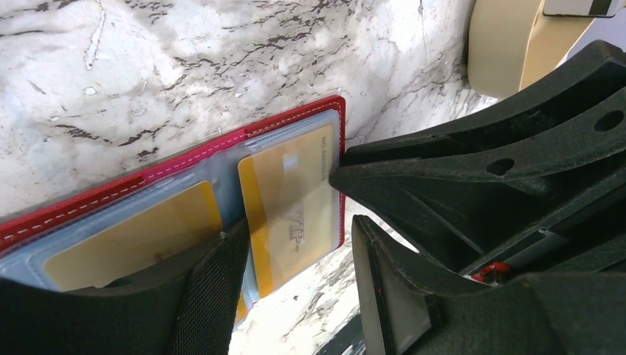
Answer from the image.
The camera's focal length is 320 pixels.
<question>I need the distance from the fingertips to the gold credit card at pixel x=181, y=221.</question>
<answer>It measures 5 cm.</answer>
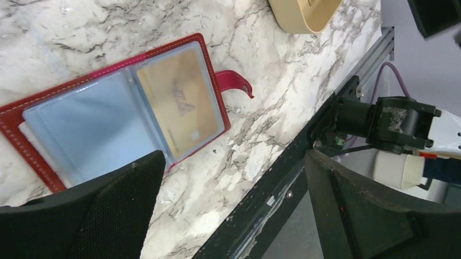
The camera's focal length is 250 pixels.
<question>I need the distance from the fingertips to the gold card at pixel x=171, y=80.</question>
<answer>It measures 10 cm.</answer>
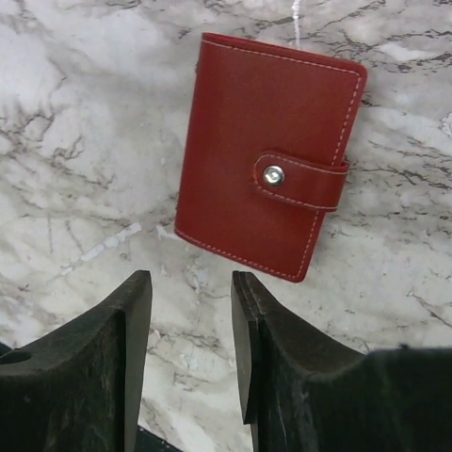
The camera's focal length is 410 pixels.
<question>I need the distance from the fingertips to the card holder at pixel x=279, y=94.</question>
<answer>It measures 9 cm.</answer>
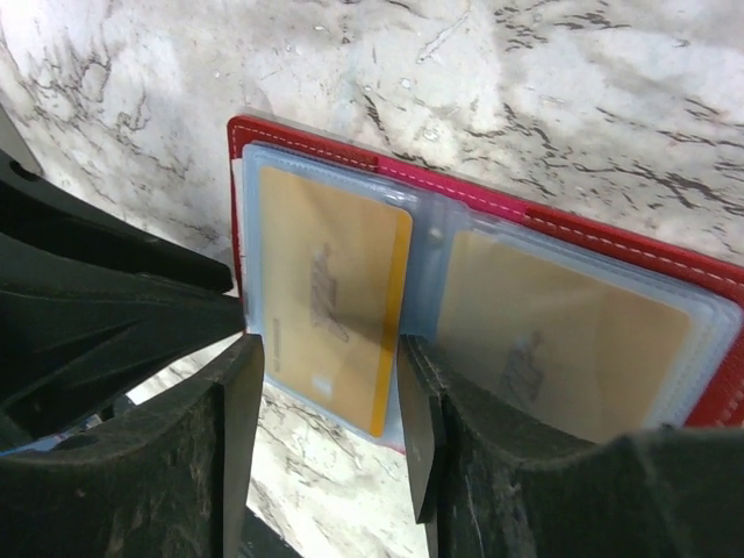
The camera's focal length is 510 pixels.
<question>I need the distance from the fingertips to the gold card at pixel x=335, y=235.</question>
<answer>It measures 3 cm.</answer>
